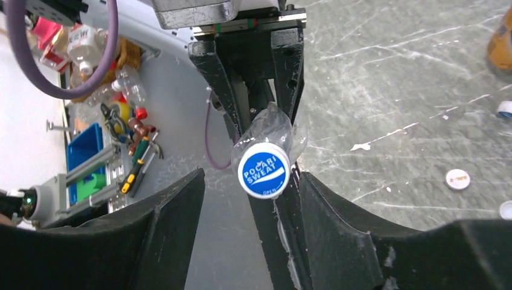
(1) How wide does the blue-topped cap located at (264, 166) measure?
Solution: About 0.029 meters.
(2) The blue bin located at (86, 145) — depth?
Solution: Depth: 1.668 meters.
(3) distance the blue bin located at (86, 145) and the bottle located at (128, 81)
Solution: Around 1.178 meters, point to point.
